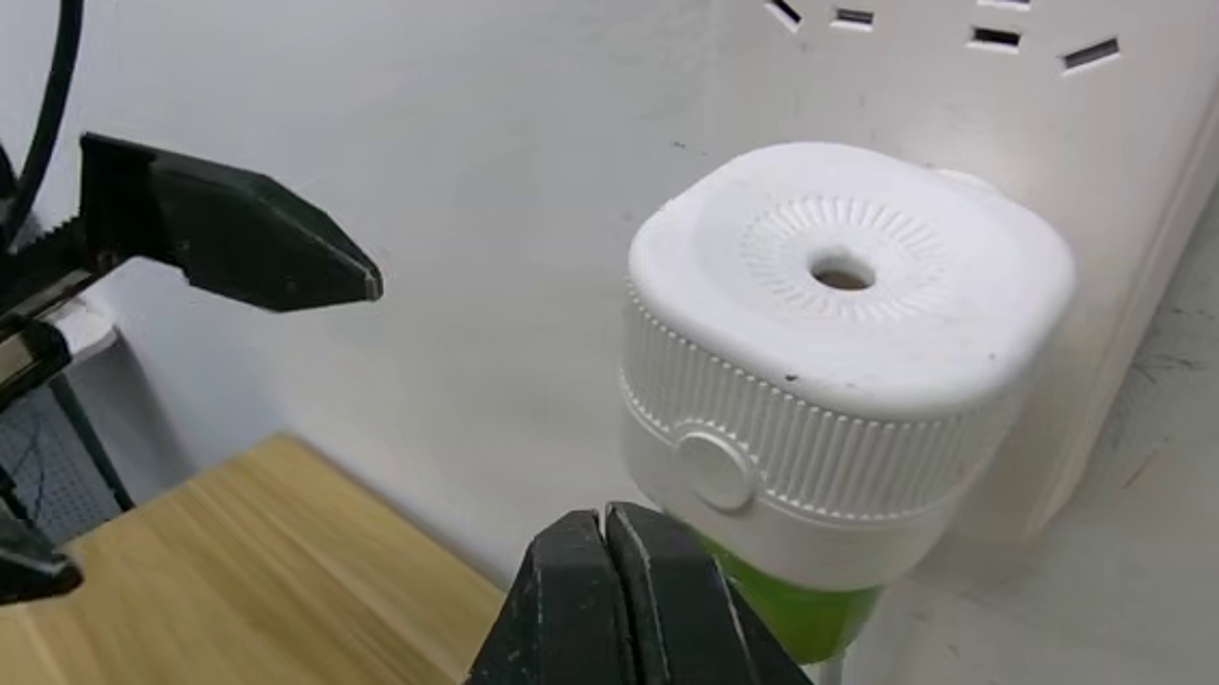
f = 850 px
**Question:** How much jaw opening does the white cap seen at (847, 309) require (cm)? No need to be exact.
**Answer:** about 6 cm

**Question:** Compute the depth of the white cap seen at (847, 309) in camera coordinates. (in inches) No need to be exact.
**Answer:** about 4 in

